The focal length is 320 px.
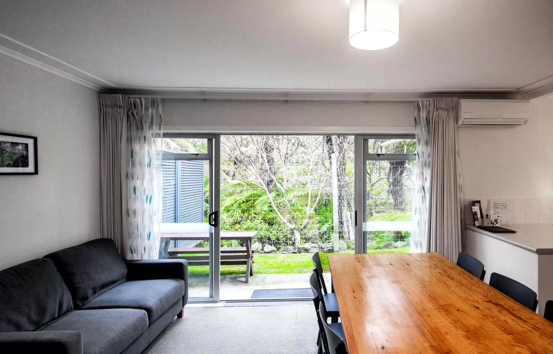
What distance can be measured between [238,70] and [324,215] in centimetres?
365

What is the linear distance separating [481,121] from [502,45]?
4.96 feet

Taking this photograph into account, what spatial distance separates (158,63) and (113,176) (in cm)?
156

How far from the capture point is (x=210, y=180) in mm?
3980

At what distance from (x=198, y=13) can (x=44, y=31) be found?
3.67ft

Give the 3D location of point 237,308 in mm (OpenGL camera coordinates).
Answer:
(-463, -1541, -3814)

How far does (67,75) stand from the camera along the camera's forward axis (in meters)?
3.10

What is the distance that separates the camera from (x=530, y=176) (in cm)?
386

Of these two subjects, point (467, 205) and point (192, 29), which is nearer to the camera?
point (192, 29)

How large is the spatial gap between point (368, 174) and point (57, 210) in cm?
336

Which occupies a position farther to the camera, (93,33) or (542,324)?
(93,33)

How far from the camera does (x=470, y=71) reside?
9.77ft

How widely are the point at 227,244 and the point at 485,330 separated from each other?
4584 mm

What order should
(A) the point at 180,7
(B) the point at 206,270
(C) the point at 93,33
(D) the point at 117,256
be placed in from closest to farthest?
1. (A) the point at 180,7
2. (C) the point at 93,33
3. (D) the point at 117,256
4. (B) the point at 206,270

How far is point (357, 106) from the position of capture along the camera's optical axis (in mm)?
3891

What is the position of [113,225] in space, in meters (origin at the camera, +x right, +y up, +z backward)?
(-1.86, -0.55, -3.70)

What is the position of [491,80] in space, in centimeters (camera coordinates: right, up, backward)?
(216, 97, -326)

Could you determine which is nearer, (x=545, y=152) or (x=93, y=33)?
(x=93, y=33)

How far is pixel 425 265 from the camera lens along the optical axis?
2664 mm

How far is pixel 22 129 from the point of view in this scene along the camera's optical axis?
2.62 m

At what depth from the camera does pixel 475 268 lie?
100 inches

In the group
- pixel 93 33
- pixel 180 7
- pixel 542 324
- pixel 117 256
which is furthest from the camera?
pixel 117 256

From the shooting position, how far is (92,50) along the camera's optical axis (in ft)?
8.27
